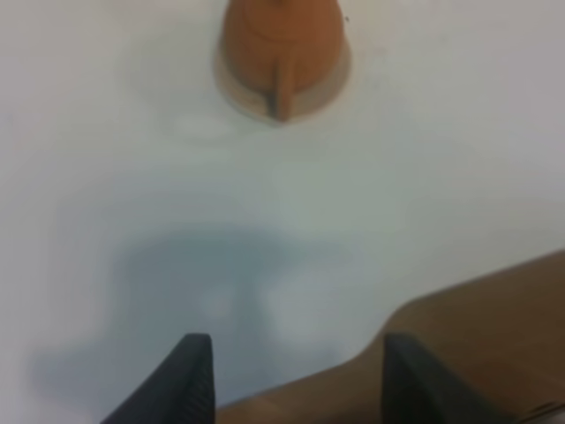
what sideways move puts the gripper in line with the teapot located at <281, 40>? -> left: 0.2 inches
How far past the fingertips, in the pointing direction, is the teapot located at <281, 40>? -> 10.4 inches
